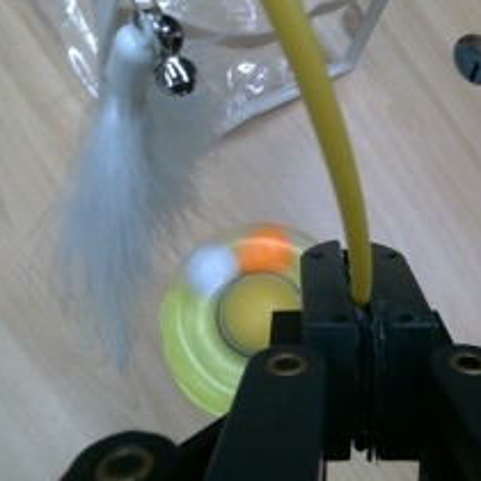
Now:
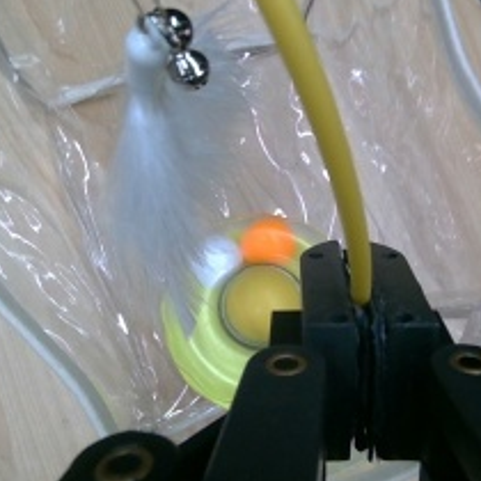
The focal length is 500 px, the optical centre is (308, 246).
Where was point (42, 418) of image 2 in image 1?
[31, 177]
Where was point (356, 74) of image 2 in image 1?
out of view
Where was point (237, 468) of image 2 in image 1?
on the gripper
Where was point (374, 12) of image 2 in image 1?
out of view
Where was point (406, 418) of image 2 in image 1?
on the gripper
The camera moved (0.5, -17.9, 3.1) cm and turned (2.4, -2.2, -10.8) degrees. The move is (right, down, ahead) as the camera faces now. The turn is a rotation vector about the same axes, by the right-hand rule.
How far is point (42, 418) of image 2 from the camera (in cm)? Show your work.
In image 1: (31, 177)
Lens distortion: small
Corrected for the turn = (31, 177) rotated by (-2.4, 2.2, 10.8) degrees = (73, 152)
Parallax in y = 152 - 418 = -266 px
Pixels from centre = 152 - 246 = -94 px
Depth = (focal length · move down - pixels from centre · move ahead) / parallax = (500 · (-17.9) - (-94) · 3.1) / (-266) = (-8950 - (-291.4)) / (-266) = -8658.6 / (-266) = 32.6 cm
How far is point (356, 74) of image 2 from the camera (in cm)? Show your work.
In image 1: out of view, so can't triangulate
Depth by eye ≈ 40.5 cm
